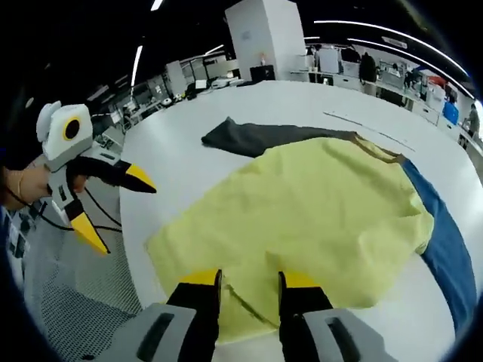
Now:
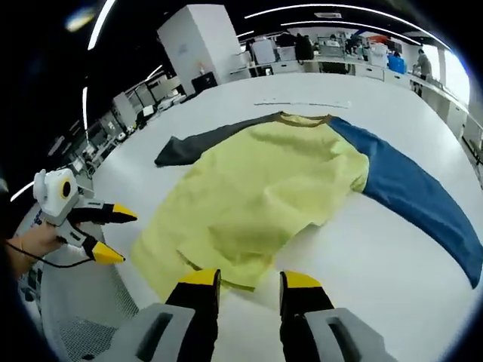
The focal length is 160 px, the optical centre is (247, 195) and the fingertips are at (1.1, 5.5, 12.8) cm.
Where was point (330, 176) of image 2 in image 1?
[411, 236]
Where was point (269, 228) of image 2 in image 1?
[354, 290]
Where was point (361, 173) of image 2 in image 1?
[427, 236]
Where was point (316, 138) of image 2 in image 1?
[392, 178]
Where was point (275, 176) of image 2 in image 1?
[352, 211]
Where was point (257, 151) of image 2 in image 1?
[331, 171]
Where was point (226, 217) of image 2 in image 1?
[292, 246]
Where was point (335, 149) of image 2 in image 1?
[413, 202]
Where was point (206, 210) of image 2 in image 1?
[265, 226]
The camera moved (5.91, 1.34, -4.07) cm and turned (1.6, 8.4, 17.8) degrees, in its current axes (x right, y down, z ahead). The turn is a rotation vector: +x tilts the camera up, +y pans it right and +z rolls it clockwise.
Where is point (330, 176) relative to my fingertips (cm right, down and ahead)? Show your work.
Match in image 1: (411, 236)
Lens distortion: too large to triangulate
Depth by eye ≈ 17.0 cm
Right of the camera ≈ 9.9 cm
Down from the camera ≈ -2.3 cm
From the fingertips = (right, down, depth) − fingertips = (9.9, -2.3, 17.0) − (1.1, 5.5, 12.8) = (8.8, -7.8, 4.2) cm
Would the fingertips close on that exact spot? no
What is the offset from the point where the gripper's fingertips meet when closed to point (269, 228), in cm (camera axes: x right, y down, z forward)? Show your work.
Match in image 1: (354, 290)
Lens distortion: too large to triangulate
Depth by eye ≈ 14.6 cm
Right of the camera = (x − centre x) × depth ÷ focal length = (269 − 247) × 14.6 ÷ 160 = 2.0 cm
Down from the camera = (y − centre y) × depth ÷ focal length = (228 − 195) × 14.6 ÷ 160 = 3.0 cm
From the fingertips = (right, down, depth) − fingertips = (2.0, 3.0, 14.6) − (1.1, 5.5, 12.8) = (0.9, -2.5, 1.8) cm
Would the fingertips close on that exact spot? no
